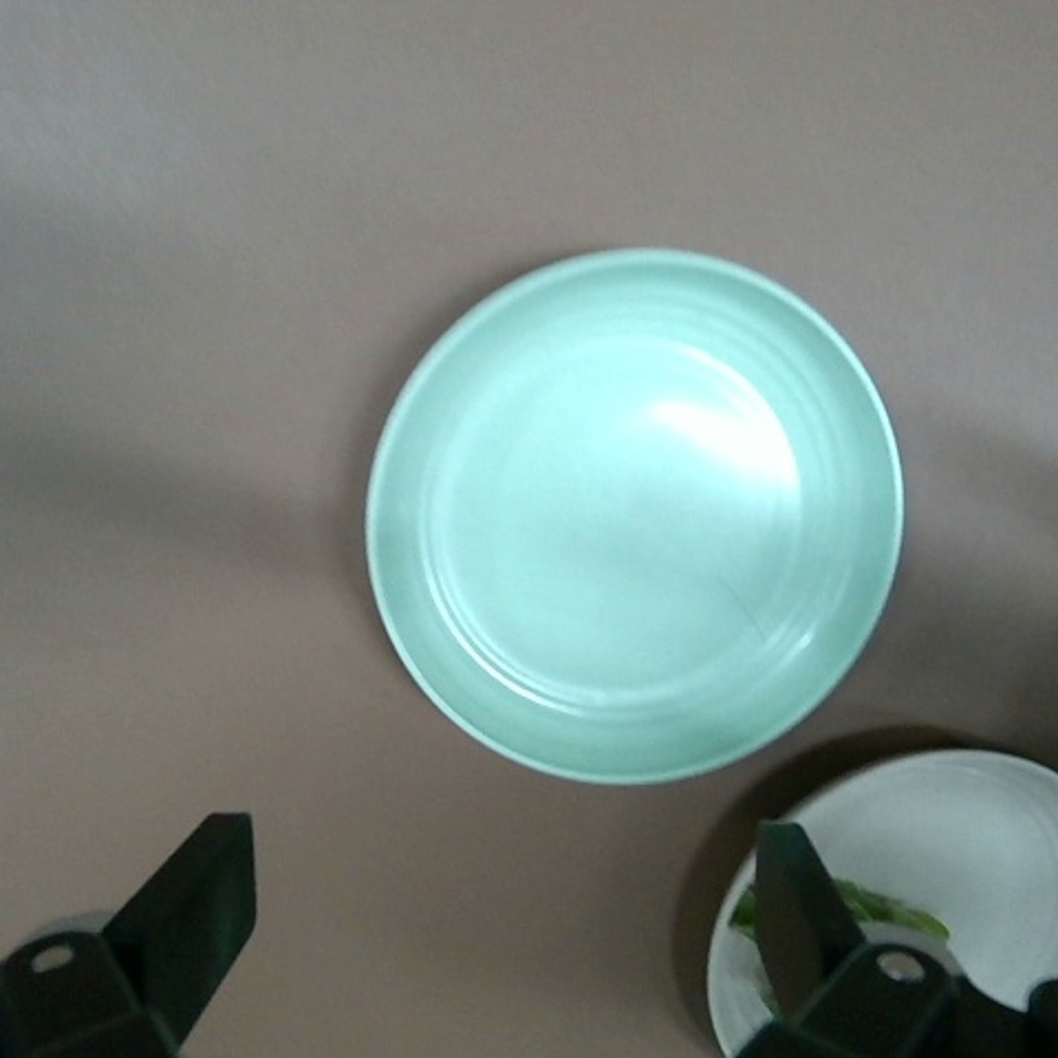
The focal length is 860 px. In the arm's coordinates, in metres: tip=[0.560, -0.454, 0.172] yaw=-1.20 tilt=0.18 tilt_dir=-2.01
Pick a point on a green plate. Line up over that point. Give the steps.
Green plate: at (638, 510)
Going straight down, the gripper lands at: (478, 608)
Error right in the image ≈ 0.062 m
Error up in the image ≈ 0.035 m
Image right, in the arm's axes = (cos(yaw), sin(yaw)) = (cos(-1.20), sin(-1.20)) = (0.362, -0.932)
Image up, in the arm's axes = (-sin(yaw), cos(yaw)) = (0.932, 0.362)
Move = error right × image right + error up × image up = 0.062 × (0.362, -0.932) + 0.035 × (0.932, 0.362) = (0.055, -0.045) m
New position = tip + move = (0.560, -0.454) + (0.055, -0.045) = (0.615, -0.499) m
Length of the move = √(0.055² + (-0.045)²) = 0.071 m
Lined up to begin with (within 0.02 m)? 0.071 ≥ 0.02, so no
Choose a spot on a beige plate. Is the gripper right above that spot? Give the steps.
Beige plate: at (1017, 860)
Going straight down, the gripper lands at: (478, 608)
Error right in the image ≈ 0.238 m
Error up in the image ≈ -0.133 m
Image right, in the arm's axes = (cos(yaw), sin(yaw)) = (cos(-1.20), sin(-1.20)) = (0.362, -0.932)
Image up, in the arm's axes = (-sin(yaw), cos(yaw)) = (0.932, 0.362)
Move = error right × image right + error up × image up = 0.238 × (0.362, -0.932) + (-0.133) × (0.932, 0.362) = (-0.038, -0.270) m
New position = tip + move = (0.560, -0.454) + (-0.038, -0.270) = (0.522, -0.724) m
Length of the move = √((-0.038)² + (-0.270)²) = 0.273 m
Lined up (within 0.02 m)? 0.273 ≥ 0.02, so no
